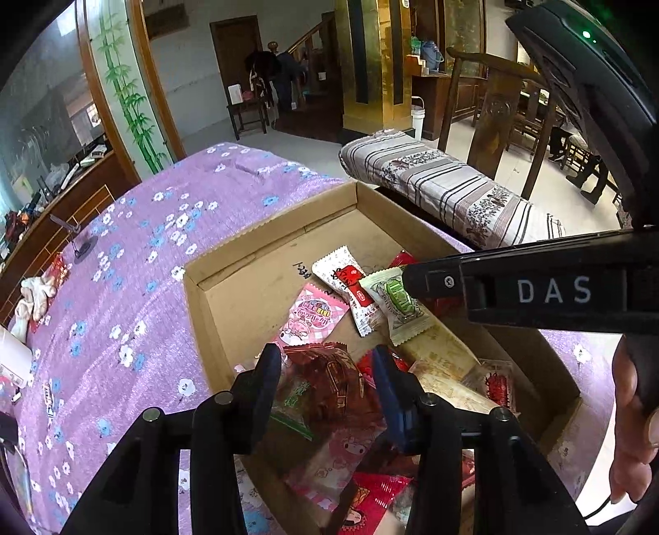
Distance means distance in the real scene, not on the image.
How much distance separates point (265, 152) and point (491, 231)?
0.519 meters

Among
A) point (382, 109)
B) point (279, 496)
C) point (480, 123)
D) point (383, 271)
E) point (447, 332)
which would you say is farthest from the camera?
point (382, 109)

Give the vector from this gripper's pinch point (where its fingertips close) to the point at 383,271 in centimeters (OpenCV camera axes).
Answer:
(4.4, -4.4, 5.7)

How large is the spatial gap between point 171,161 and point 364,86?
1501 mm

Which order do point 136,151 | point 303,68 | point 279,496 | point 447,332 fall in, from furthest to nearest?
point 303,68
point 136,151
point 447,332
point 279,496

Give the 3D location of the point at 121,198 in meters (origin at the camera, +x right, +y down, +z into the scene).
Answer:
(-0.496, -0.208, 0.439)

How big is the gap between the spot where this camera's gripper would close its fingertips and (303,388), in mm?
41

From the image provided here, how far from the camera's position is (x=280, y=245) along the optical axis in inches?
10.40

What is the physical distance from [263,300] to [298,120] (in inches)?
119.00

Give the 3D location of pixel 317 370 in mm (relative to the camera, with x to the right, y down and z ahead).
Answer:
(-5, 51, 142)

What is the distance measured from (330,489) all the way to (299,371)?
83mm

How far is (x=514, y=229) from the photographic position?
1.476ft

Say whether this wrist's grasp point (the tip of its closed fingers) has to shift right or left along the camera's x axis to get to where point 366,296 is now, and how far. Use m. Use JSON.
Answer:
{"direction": "right", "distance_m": 0.032}

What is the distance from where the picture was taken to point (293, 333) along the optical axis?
0.181 metres

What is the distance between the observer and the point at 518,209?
0.497 metres

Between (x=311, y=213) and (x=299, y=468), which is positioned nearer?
(x=299, y=468)

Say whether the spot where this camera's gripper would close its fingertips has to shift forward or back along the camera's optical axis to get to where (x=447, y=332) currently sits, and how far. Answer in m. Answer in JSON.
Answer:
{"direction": "forward", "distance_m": 0.037}

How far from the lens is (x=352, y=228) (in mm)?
268

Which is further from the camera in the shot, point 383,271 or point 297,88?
point 297,88

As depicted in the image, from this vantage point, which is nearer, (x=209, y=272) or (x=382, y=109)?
(x=209, y=272)

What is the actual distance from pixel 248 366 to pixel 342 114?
8.348ft

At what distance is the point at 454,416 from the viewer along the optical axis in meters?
0.064

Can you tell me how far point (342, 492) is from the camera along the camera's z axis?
0.386 ft

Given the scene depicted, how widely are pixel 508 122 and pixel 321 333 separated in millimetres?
887

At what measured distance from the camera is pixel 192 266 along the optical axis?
0.222 metres

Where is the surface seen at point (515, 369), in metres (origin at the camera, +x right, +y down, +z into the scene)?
(0.154, 0.070, 0.154)

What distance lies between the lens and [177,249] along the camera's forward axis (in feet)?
0.992
